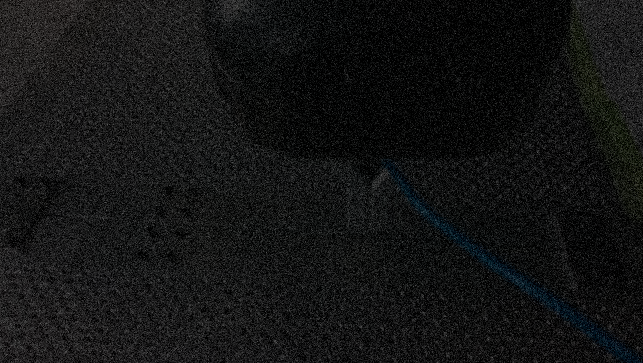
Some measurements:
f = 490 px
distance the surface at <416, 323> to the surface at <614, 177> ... 32.9 cm
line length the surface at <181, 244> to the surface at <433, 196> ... 28.9 cm
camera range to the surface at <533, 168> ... 60.9 cm
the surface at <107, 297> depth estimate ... 48.6 cm
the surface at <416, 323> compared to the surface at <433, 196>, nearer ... the surface at <416, 323>
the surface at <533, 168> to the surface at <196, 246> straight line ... 41.3 cm
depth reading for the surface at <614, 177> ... 59.8 cm
